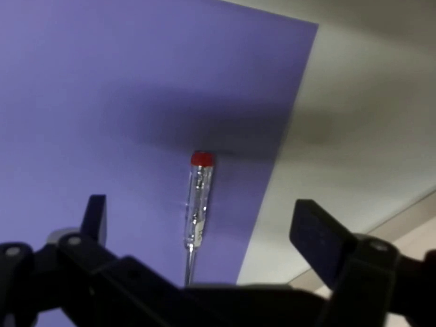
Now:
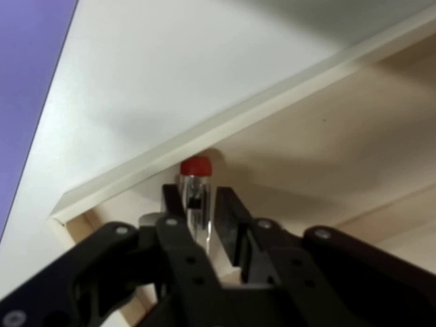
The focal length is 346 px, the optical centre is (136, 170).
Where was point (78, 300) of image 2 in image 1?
on the gripper
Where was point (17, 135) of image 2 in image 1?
[230, 267]
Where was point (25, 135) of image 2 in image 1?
[235, 266]
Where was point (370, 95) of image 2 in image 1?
out of view
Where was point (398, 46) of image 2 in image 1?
out of view
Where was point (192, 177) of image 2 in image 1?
moved
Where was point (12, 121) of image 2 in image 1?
[226, 259]
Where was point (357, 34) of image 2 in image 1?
out of view
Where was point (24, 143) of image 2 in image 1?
[234, 272]
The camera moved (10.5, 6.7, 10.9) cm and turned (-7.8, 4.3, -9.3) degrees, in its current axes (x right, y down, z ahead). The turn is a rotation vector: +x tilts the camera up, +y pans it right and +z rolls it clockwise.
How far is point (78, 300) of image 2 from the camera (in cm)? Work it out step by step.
Same point in image 1: it moves with the camera, so can't triangulate
Estimated depth ~ 9.3 cm
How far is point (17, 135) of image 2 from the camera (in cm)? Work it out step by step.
Same point in image 1: (230, 267)
Lens distortion: small
Corrected for the turn = (230, 267) rotated by (7.8, -4.3, 9.3) degrees = (188, 228)
Disparity in x = 188 - 17 = 171 px
Pixels from centre = 188 - 136 = 52 px
Depth = (focal length * move right - pixels from centre * move ahead) / disparity = (346 * 10.5 - 52 * 10.9) / 171 = (3633 - 566.8) / 171 = 3066.2 / 171 = 17.9 cm
